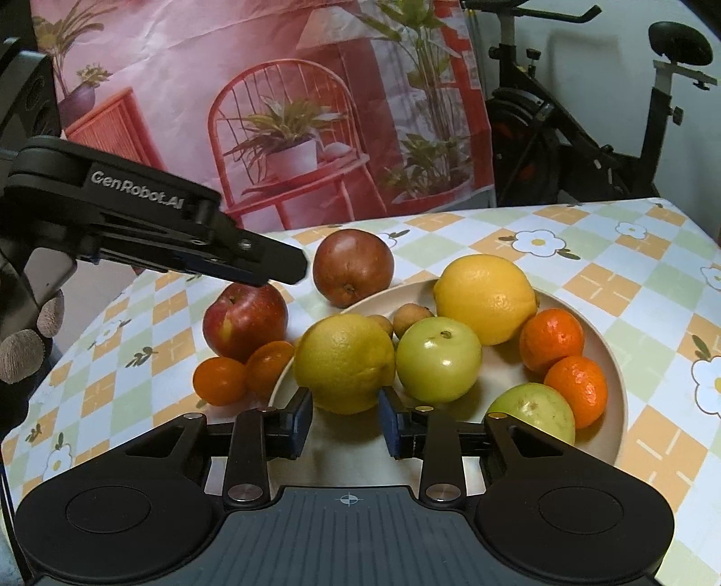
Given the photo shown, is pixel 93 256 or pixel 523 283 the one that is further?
pixel 523 283

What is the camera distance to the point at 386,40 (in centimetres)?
72.5

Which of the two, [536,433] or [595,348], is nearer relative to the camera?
[536,433]

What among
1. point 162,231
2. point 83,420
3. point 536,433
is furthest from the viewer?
point 83,420

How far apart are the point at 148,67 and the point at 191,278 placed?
59.9cm

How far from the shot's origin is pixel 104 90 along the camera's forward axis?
0.508m

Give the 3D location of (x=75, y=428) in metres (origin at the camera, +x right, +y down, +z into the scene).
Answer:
(-0.289, 0.120, 0.257)

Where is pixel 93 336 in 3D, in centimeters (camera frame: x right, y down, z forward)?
(-38.6, 3.2, 41.1)

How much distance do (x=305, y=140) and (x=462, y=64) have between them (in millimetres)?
612

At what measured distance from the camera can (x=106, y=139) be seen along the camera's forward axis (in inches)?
22.66

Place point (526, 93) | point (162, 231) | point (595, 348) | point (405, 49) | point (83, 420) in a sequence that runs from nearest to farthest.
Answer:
point (162, 231), point (595, 348), point (83, 420), point (405, 49), point (526, 93)

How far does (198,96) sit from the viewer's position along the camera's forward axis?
0.633m

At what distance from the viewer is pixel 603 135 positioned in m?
0.845

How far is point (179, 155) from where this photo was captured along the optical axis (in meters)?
0.688

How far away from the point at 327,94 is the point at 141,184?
868mm

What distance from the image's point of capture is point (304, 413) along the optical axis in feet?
0.385

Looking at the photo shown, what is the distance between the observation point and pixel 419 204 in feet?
3.430

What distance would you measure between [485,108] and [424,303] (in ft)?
3.582

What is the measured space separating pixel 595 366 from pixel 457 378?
0.071m

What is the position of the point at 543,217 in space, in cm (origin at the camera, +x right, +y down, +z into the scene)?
(22.3, -11.1, 32.1)

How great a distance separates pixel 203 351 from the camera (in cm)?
29.5

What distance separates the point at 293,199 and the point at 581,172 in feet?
3.079

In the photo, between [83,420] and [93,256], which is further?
[83,420]
